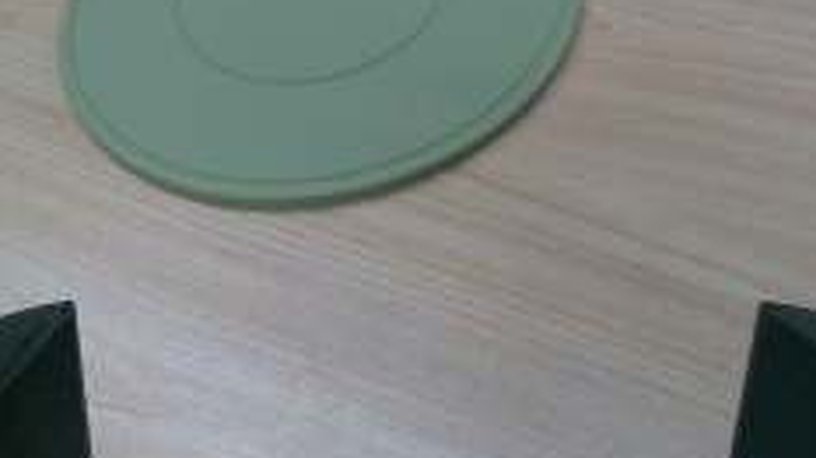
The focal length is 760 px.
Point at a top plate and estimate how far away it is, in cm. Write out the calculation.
Location: (323, 15)
Opposite edges: (64, 36), (572, 36)
Apparent span = 572 − 64 = 508 px
Real span ≈ 15.6 cm
Depth = focal length × real span ÷ apparent span = 760 × 15.6 ÷ 508 = 23.3 cm
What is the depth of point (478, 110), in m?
0.202
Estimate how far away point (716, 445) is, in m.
0.156
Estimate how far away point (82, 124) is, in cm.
22.3
